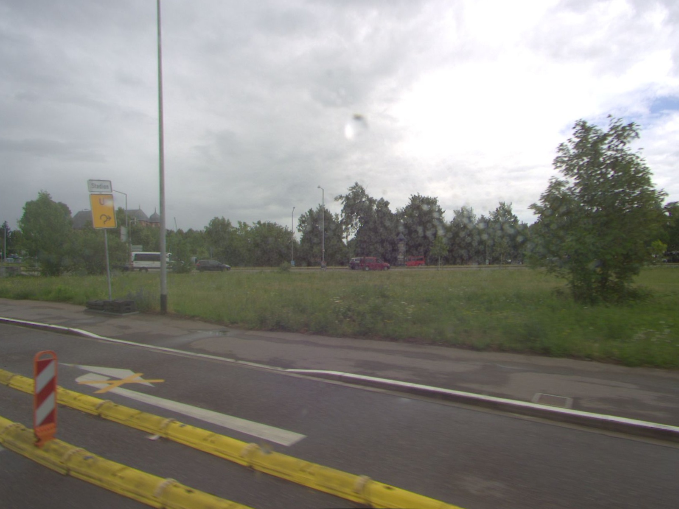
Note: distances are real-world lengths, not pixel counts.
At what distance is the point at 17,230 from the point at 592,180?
34787 millimetres

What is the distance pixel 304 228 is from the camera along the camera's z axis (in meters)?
75.8

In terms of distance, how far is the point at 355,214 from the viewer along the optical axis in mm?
51880

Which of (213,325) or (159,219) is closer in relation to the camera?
(213,325)

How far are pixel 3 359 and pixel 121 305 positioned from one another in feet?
15.6

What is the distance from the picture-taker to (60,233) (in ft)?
101

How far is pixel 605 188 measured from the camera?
12342 mm

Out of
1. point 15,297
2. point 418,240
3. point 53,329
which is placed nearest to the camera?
point 53,329

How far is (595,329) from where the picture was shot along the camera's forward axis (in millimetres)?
7075

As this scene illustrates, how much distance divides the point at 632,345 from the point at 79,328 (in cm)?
1044

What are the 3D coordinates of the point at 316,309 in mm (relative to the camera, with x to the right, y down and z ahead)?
(-494, 1172, 9293)

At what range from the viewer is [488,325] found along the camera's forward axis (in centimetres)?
746

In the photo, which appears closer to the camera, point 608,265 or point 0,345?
point 0,345

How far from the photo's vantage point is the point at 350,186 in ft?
170

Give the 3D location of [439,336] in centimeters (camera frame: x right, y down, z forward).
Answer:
(181, 141, 737)

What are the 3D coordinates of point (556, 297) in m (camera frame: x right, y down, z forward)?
(6.72, 1.29, 12.46)

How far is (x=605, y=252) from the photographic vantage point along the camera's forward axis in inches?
433

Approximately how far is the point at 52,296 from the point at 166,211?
7.10 m

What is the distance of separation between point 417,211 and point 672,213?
65575 millimetres

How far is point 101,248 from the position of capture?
106 ft

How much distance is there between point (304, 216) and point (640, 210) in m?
67.6

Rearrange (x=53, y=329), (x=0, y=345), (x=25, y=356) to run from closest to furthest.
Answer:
(x=25, y=356) < (x=0, y=345) < (x=53, y=329)
